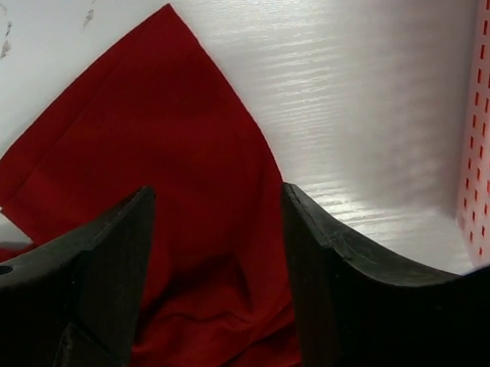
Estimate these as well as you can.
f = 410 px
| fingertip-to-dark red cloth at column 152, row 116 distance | 7.1 cm |
